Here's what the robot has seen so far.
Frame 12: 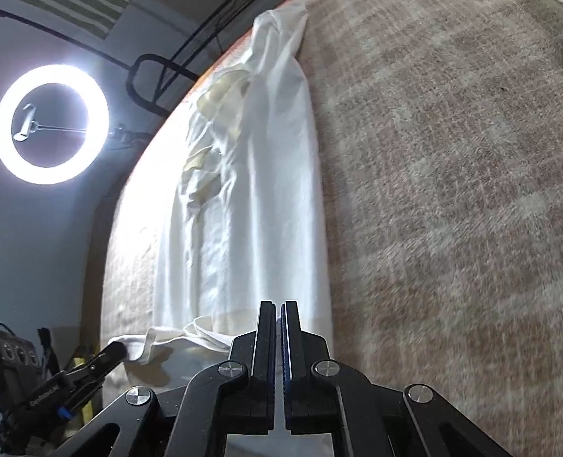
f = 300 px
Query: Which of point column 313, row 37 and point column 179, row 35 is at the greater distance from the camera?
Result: Point column 179, row 35.
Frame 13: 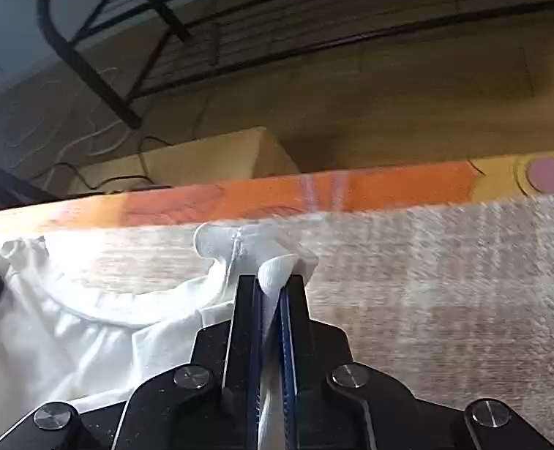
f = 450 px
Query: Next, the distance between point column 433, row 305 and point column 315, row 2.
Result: About 854 mm.
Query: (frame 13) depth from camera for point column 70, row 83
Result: About 1326 mm.
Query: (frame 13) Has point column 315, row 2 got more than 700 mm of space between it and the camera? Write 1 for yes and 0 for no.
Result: 1
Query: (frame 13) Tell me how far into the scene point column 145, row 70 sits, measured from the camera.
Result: About 981 mm.
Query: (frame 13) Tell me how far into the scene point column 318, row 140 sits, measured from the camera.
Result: About 657 mm.
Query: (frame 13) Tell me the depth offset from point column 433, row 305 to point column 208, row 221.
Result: About 66 mm.
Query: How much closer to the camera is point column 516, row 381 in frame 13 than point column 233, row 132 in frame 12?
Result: 144 mm.
